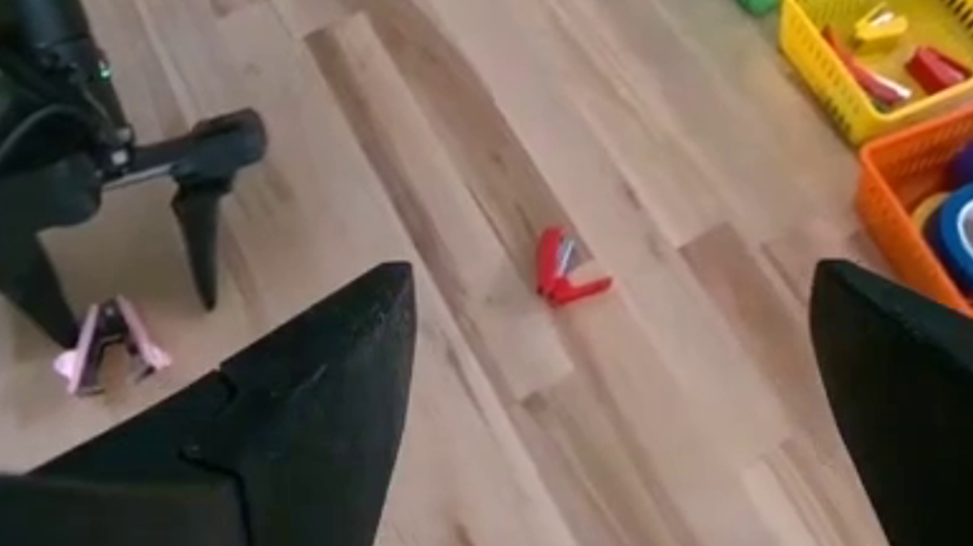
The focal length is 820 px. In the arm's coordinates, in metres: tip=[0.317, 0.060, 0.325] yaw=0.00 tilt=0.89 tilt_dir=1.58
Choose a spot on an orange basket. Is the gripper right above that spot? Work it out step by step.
Orange basket: pixel (906, 160)
Where the gripper would land: (578, 538)
Offset right in the picture ≈ 0.194 m
Offset up in the picture ≈ 0.200 m
Picture right, in the arm's axes = (cos(yaw), sin(yaw)) = (cos(0.00), sin(0.00)) = (1.000, 0.000)
Picture up, in the arm's axes = (-sin(yaw), cos(yaw)) = (0.000, 1.000)
Move = offset right × picture right + offset up × picture up = 0.194 × (1.000, 0.000) + 0.200 × (0.000, 1.000) = (0.194, 0.200) m
Goal = tip + move = (0.317, 0.060) + (0.194, 0.200) = (0.511, 0.260) m
Length of the move = √(0.194² + 0.200²) = 0.279 m
Lined up (within 0.02 m)? 0.279 ≥ 0.02, so no
